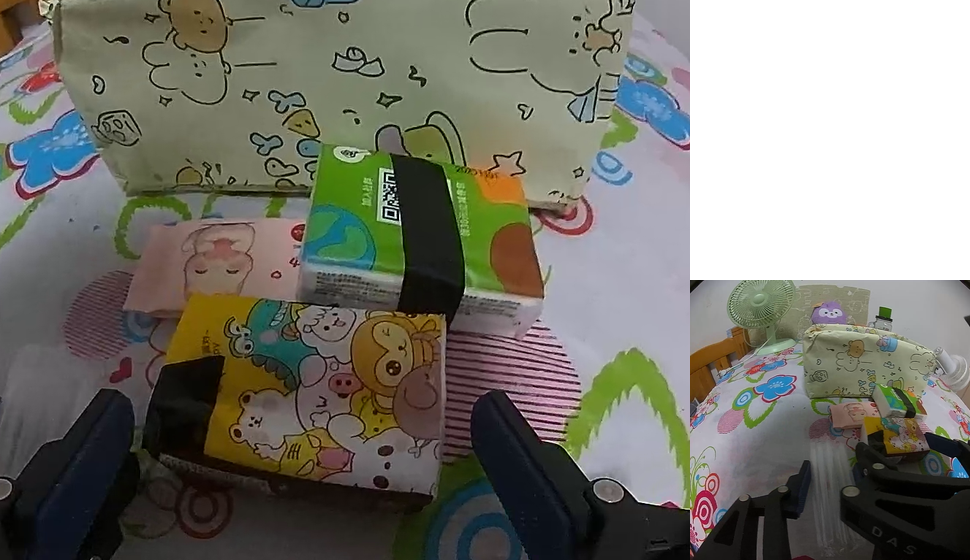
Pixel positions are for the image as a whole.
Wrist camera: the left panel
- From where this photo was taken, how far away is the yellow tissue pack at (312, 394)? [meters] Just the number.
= 0.107
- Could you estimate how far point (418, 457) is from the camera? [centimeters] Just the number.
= 9.7
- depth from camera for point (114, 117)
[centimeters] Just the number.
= 14.5
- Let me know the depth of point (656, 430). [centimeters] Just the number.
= 11.7
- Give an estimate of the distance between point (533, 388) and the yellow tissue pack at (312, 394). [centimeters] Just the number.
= 7.1
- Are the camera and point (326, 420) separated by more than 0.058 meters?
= yes
